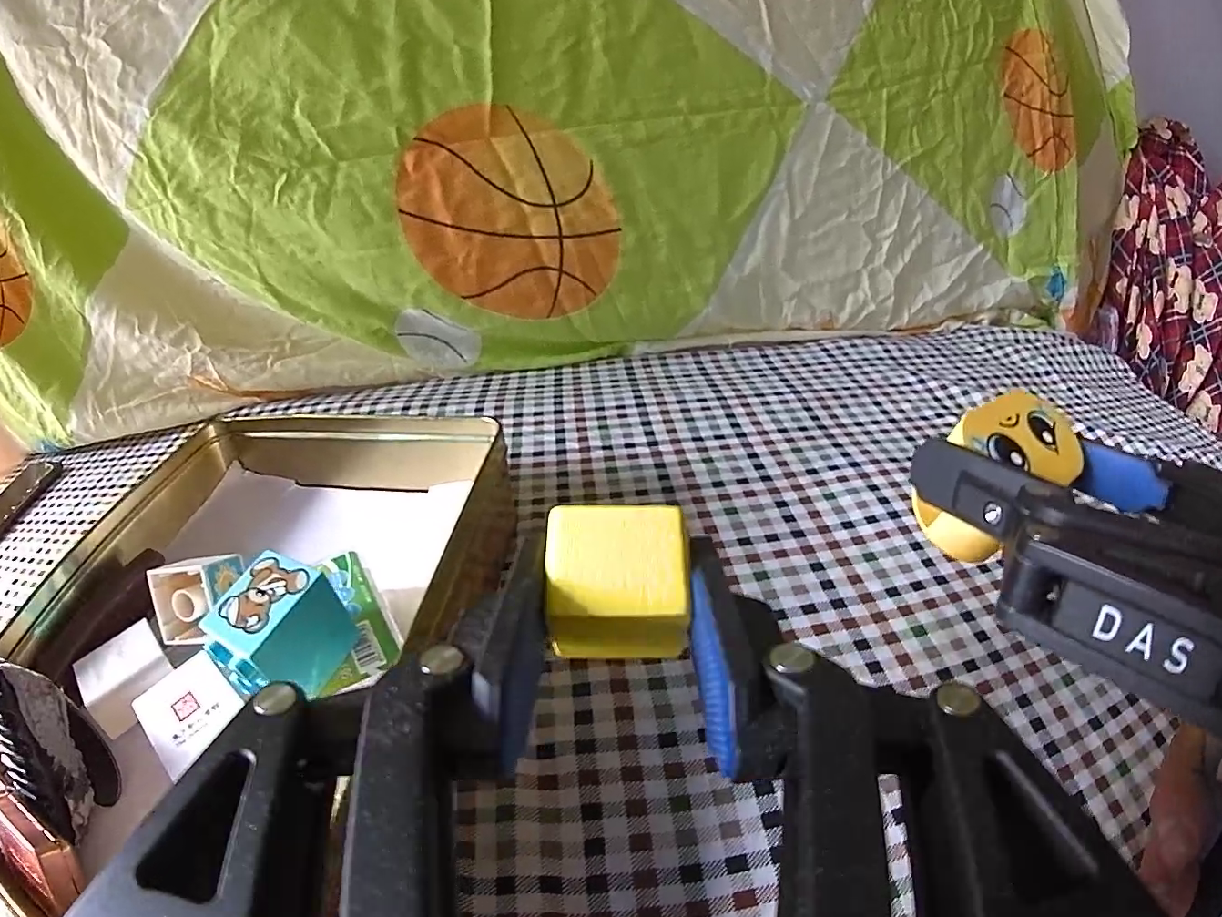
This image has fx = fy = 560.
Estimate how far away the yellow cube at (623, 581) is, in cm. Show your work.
True size ≈ 2.7 cm
Edges: (546, 581), (688, 581)
Apparent size = 688 - 546 = 142 px
Distance from the camera = focal length * true size / apparent size = 560 * 2.7 / 142 = 10.6 cm
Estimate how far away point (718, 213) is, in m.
0.388
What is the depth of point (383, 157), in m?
0.319
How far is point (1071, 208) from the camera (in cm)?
42.7
